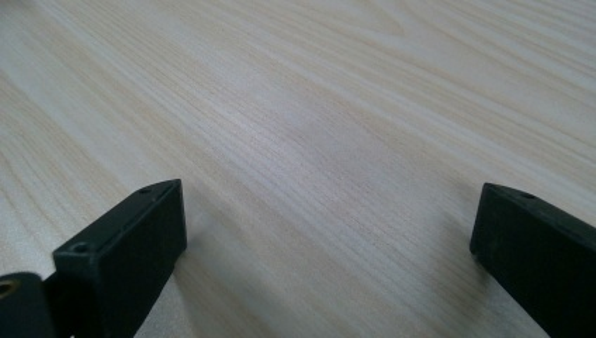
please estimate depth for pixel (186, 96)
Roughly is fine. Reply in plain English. 13 centimetres.
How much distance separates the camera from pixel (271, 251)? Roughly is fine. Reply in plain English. About 10 centimetres.
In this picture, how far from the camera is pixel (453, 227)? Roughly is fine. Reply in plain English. 10 centimetres from the camera.
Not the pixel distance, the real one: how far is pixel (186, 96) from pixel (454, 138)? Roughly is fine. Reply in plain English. About 11 centimetres.
